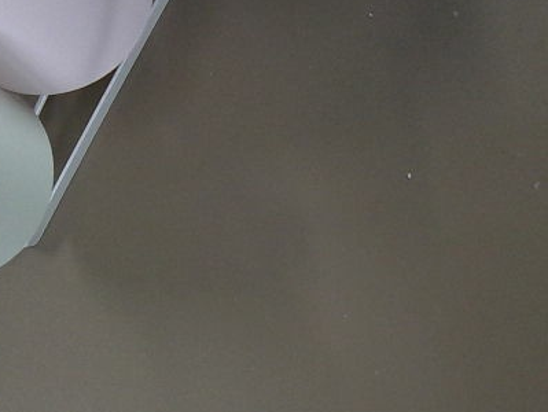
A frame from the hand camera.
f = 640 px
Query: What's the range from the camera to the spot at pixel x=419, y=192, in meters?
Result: 0.309 m
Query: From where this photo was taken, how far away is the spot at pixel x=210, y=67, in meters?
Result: 0.308 m
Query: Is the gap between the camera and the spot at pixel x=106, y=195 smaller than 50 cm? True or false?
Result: True
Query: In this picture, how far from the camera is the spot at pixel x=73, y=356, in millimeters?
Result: 314 mm
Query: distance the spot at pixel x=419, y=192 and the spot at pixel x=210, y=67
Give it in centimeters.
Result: 11.6 cm
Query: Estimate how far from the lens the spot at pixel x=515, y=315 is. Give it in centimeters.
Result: 31.1 cm
